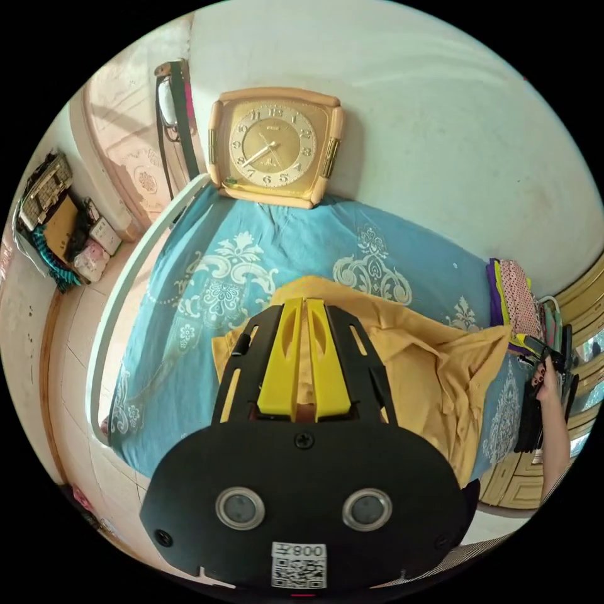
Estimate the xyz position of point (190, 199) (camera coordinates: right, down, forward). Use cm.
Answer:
(-32.6, -30.8, 39.0)

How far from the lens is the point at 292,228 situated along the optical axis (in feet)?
1.537

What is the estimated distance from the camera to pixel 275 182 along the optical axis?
45.7 centimetres

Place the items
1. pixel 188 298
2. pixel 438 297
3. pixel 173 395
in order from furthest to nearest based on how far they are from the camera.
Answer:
1. pixel 438 297
2. pixel 188 298
3. pixel 173 395

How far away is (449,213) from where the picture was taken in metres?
0.471

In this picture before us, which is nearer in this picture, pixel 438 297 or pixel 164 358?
pixel 164 358

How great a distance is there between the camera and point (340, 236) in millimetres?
476

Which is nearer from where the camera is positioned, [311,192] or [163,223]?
[163,223]

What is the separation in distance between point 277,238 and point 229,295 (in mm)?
197

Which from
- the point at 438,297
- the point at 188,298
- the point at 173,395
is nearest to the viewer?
the point at 173,395

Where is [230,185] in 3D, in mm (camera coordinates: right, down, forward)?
(-233, -386, 458)

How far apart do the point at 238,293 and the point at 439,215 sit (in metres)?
0.737

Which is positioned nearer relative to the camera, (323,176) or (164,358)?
(164,358)

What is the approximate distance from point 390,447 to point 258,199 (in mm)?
606

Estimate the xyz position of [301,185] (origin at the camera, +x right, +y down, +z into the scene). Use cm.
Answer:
(-0.7, -36.3, 45.9)

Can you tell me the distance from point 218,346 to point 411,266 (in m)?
0.559

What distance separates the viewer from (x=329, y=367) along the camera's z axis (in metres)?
0.076

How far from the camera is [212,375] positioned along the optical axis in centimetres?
31.1

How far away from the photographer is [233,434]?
0.154 ft

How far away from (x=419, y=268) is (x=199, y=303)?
618mm

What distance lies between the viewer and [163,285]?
1.169ft

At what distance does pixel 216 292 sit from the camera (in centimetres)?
37.7

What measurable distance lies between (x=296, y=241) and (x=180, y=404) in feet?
1.562
